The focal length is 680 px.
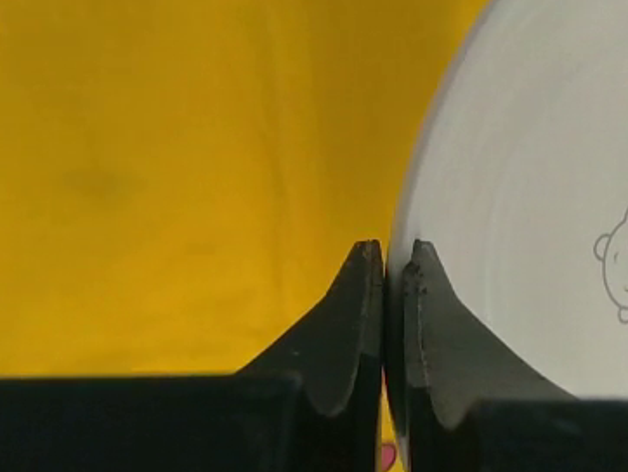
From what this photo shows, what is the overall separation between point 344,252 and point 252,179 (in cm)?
5.9

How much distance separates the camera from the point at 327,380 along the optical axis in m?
0.078

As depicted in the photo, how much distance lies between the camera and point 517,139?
15.3cm

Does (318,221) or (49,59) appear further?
(318,221)

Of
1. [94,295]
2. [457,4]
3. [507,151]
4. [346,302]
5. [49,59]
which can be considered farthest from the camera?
[457,4]

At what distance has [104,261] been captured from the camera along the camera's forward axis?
300 mm

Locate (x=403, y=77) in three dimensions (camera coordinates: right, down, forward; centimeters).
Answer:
(4.4, -7.8, 32.4)

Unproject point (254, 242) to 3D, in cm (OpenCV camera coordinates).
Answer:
(-2.7, 0.2, 31.8)

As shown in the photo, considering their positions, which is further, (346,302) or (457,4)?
(457,4)

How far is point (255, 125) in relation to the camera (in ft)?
1.005

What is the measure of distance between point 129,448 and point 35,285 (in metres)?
0.279

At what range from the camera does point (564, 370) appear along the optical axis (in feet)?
0.591

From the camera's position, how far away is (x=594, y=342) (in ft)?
0.601

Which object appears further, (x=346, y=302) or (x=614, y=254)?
(x=614, y=254)

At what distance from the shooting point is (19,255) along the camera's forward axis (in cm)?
28.9

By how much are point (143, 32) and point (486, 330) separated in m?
0.233

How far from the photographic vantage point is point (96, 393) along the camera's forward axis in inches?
1.43

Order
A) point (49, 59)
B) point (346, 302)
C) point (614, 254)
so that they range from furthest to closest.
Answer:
point (49, 59)
point (614, 254)
point (346, 302)

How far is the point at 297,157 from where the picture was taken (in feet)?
1.036

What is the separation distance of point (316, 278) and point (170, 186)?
82 mm

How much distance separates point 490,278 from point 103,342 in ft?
0.654

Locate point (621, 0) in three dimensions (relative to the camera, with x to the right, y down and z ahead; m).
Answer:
(0.074, -0.057, 0.152)

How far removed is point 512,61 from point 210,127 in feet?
0.591
